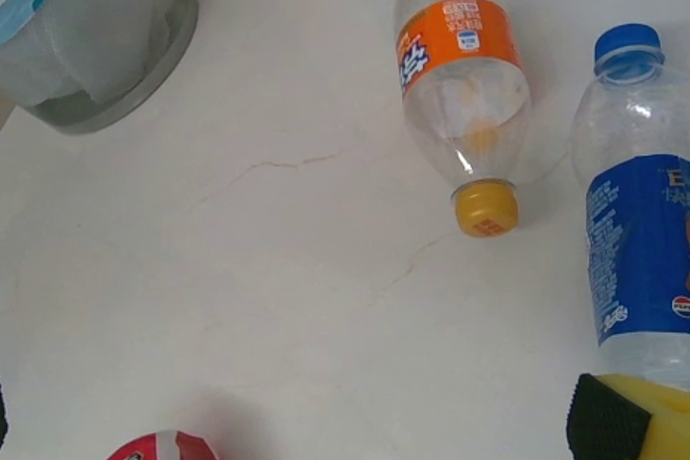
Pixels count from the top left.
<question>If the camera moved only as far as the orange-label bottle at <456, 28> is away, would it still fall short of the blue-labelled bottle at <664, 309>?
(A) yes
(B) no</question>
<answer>(B)</answer>
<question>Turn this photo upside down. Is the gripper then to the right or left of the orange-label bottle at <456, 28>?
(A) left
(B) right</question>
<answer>(B)</answer>
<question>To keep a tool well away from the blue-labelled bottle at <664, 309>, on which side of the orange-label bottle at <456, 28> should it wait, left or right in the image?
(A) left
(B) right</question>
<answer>(A)</answer>
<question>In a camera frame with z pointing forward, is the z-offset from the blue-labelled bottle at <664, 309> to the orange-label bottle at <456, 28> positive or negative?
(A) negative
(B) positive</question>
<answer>(B)</answer>
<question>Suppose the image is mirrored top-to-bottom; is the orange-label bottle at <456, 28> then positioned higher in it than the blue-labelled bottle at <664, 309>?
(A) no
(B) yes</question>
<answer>(A)</answer>
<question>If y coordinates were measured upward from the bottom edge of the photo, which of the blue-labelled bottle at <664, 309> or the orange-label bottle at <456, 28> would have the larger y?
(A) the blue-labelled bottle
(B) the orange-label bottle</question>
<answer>(B)</answer>
